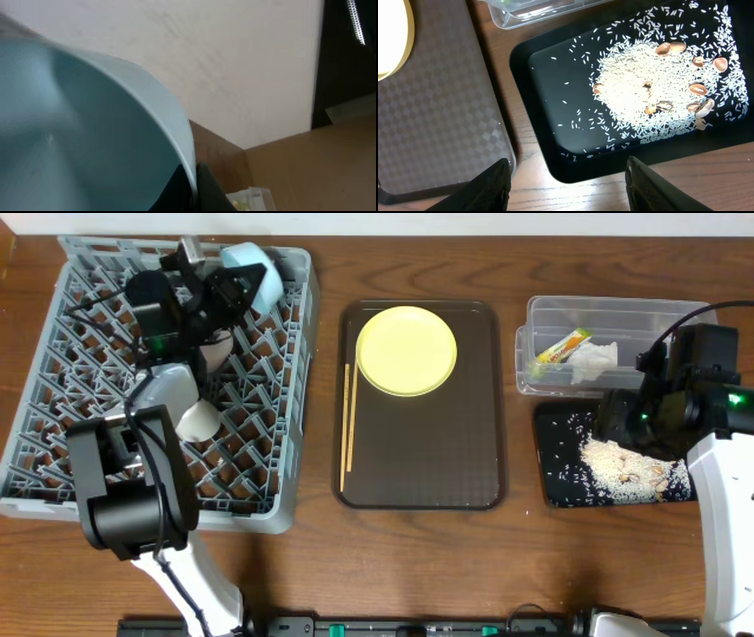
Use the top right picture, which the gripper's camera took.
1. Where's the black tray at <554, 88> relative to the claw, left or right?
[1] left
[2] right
1
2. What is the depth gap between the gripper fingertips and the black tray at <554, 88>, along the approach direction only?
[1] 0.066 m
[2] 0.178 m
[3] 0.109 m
2
